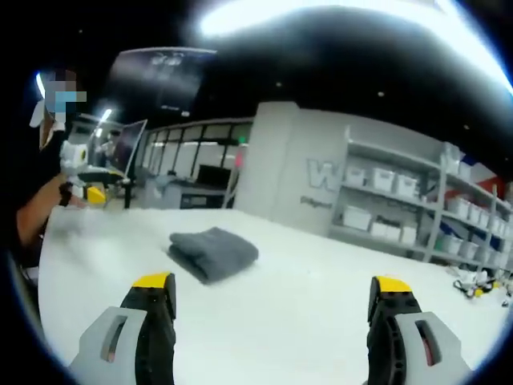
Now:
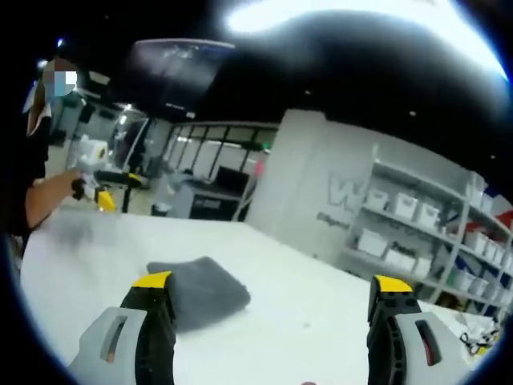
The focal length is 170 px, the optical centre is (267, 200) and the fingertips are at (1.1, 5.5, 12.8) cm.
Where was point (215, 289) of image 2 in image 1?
[227, 249]
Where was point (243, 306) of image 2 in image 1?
[253, 261]
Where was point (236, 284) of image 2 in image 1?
[245, 243]
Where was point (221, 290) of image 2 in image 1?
[233, 250]
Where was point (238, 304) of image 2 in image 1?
[249, 260]
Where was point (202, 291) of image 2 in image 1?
[216, 251]
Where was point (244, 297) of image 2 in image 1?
[254, 254]
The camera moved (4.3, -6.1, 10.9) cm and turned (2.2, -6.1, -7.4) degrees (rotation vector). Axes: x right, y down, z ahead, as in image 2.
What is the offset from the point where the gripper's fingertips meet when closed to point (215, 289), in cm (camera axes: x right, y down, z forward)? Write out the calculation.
Same point in image 1: (227, 249)
Lens distortion: too large to triangulate
Depth ≈ 30.9 cm
Right of the camera ≈ -10.8 cm
Down from the camera ≈ 18.6 cm
From the fingertips = (right, down, depth) − fingertips = (-10.8, 18.6, 30.9) − (1.1, 5.5, 12.8) = (-11.9, 13.1, 18.1) cm
Would closing now pinch that exact spot? no
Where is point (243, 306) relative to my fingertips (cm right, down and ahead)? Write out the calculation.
Same point in image 1: (253, 261)
Lens distortion: too large to triangulate
Depth ≈ 31.7 cm
Right of the camera ≈ -5.2 cm
Down from the camera ≈ 23.3 cm
From the fingertips = (right, down, depth) − fingertips = (-5.2, 23.3, 31.7) − (1.1, 5.5, 12.8) = (-6.3, 17.8, 18.9) cm
Would closing now pinch that exact spot? no
